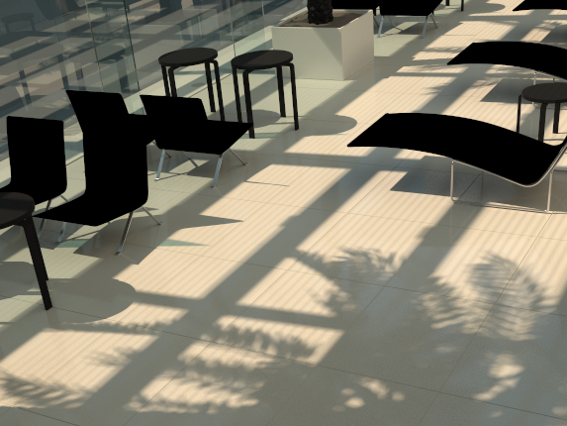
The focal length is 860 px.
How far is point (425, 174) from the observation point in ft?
27.5

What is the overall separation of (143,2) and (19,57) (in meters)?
2.15

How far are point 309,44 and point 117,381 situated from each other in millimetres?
6962

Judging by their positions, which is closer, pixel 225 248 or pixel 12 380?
pixel 12 380

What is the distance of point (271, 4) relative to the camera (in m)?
13.1

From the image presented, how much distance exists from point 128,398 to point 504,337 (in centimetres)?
249

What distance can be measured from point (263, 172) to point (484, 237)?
2594 millimetres

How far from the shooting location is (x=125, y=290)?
674 centimetres

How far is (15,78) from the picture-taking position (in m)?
8.82

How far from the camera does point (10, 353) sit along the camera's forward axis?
6014 mm

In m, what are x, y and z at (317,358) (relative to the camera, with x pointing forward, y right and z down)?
(5.62, 0.22, 0.95)

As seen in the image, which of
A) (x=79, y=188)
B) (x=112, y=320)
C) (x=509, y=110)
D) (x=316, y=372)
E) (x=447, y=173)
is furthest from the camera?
(x=509, y=110)

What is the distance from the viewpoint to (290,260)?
698 centimetres

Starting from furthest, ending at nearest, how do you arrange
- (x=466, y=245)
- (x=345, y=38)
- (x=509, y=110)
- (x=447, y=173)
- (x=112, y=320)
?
1. (x=345, y=38)
2. (x=509, y=110)
3. (x=447, y=173)
4. (x=466, y=245)
5. (x=112, y=320)

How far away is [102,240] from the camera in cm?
767

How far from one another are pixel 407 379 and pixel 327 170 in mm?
3695

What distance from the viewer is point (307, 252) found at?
7.08m

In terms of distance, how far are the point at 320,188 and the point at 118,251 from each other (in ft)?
6.72

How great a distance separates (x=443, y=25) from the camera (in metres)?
13.7

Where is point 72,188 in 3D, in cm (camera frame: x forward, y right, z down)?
(890, -215, -24)

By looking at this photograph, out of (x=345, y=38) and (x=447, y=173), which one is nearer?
(x=447, y=173)

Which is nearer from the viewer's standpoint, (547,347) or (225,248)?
(547,347)

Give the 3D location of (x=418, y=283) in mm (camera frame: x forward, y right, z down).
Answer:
(6433, 996, 526)
